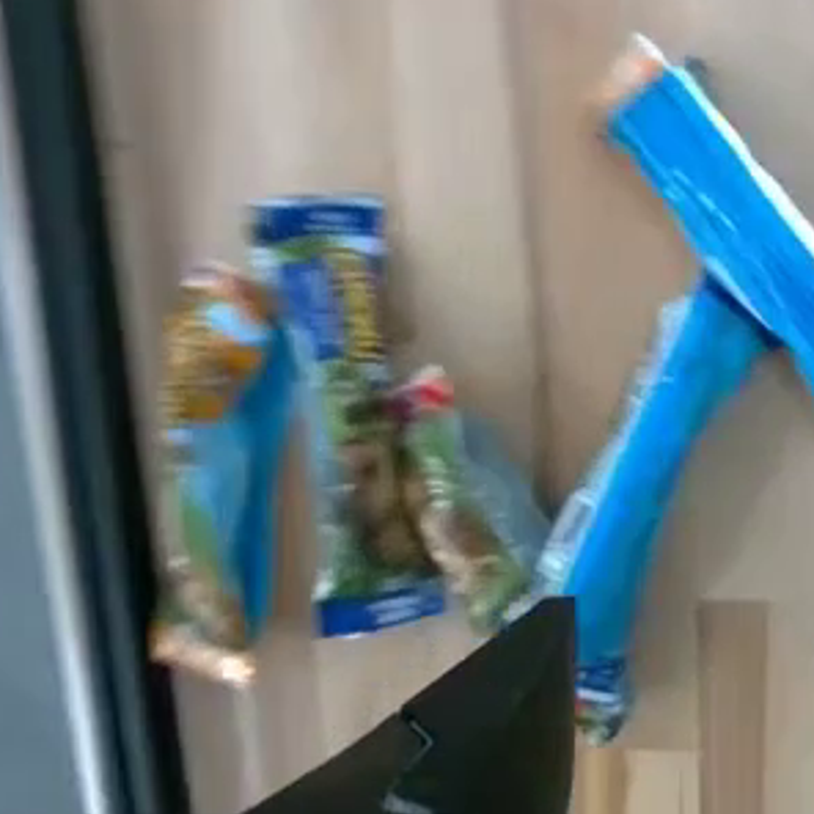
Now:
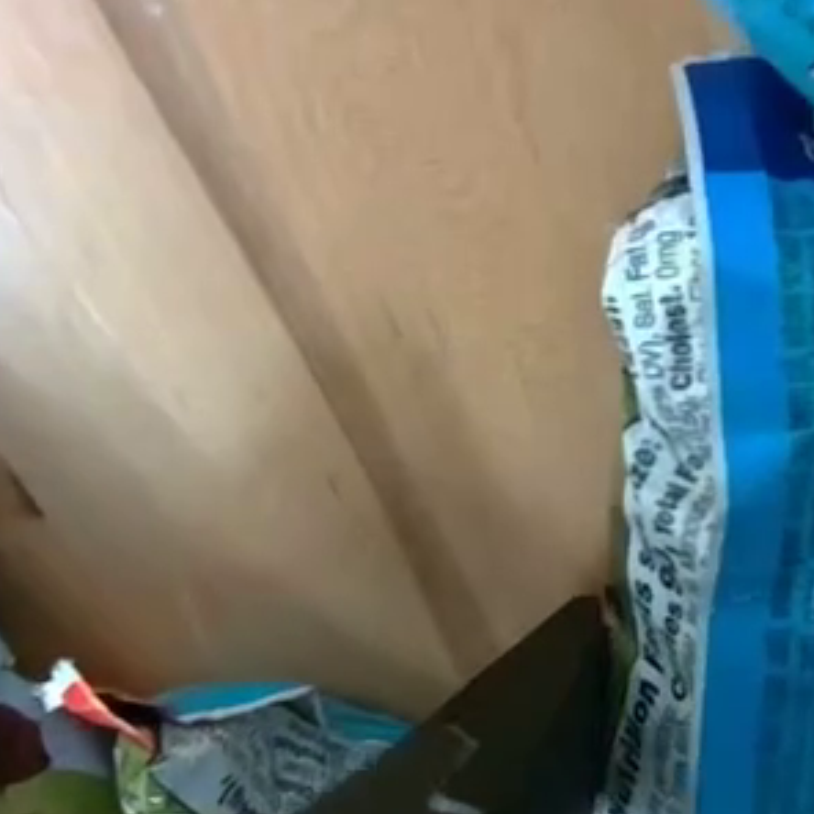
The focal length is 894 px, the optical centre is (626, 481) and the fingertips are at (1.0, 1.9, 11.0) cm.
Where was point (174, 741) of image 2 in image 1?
[455, 414]
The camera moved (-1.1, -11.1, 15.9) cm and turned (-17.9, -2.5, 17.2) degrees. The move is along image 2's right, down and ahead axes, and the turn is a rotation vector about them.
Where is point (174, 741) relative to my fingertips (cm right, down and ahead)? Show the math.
Same point in image 1: (455, 414)
Lens distortion: small
Without the rotation = (455, 414) rotated by (17.9, 2.5, -17.2) degrees = (429, 176)
Disparity in y = 176 - 741 = -565 px
Pixels from centre = 176 - 481 = -305 px
Depth = (focal length · move down - pixels from centre · move ahead) / disparity = (894 · (-11.1) - (-305) · 15.9) / (-565) = (-9923.4 - (-4849.5)) / (-565) = -5073.9 / (-565) = 9.0 cm
Right of the camera = (x - centre x) · depth / focal length = (174 - 626) · 9.0 / 894 = -4.6 cm
Down from the camera = (y - centre y) · depth / focal length = (741 - 481) · 9.0 / 894 = 2.6 cm
From the fingertips = (right, down, depth) - fingertips = (-4.6, 2.6, 9.0) - (1.0, 1.9, 11.0) = (-5.6, 0.7, -2.0) cm
Between the fingers? no
